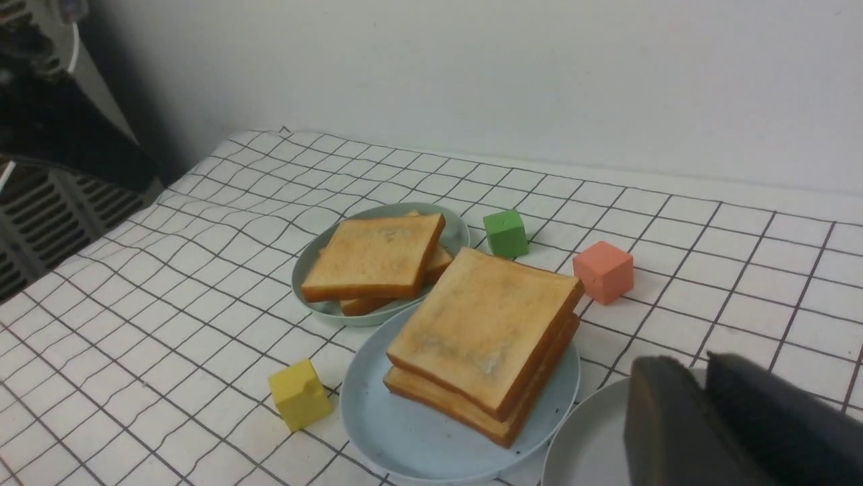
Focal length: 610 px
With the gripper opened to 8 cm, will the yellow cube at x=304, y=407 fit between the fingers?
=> yes
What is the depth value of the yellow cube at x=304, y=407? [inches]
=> roughly 18.8 in
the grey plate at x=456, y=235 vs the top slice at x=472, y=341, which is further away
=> the grey plate
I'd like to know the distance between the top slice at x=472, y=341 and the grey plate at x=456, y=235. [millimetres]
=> roughly 201 mm
